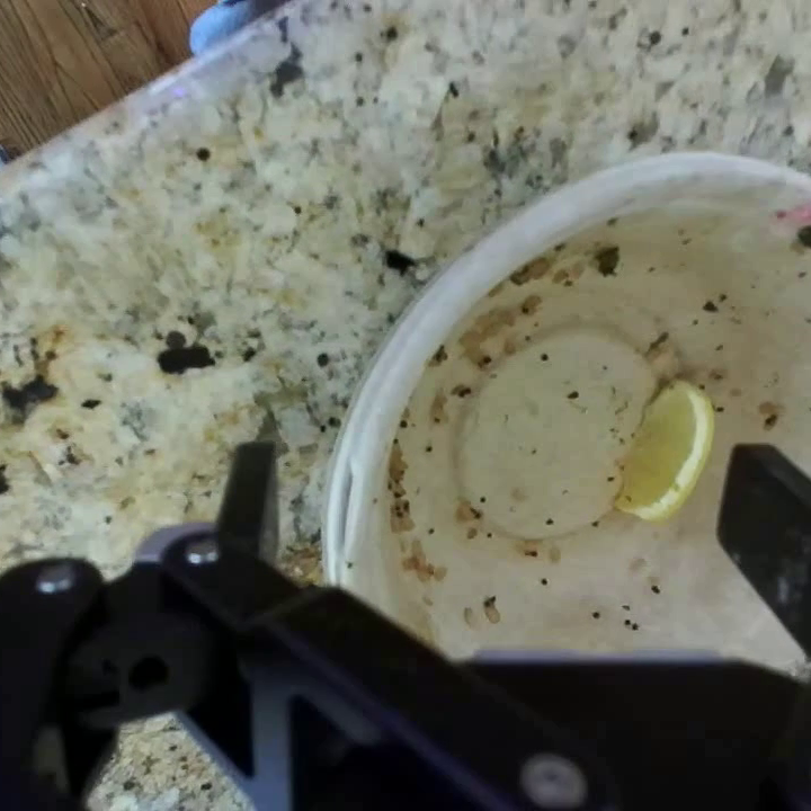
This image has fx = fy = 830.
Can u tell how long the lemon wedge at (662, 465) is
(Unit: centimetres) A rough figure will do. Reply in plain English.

I make the lemon wedge at (662, 465) about 5 centimeters.

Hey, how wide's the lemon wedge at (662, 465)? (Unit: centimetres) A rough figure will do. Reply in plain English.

The lemon wedge at (662, 465): about 3 centimeters.

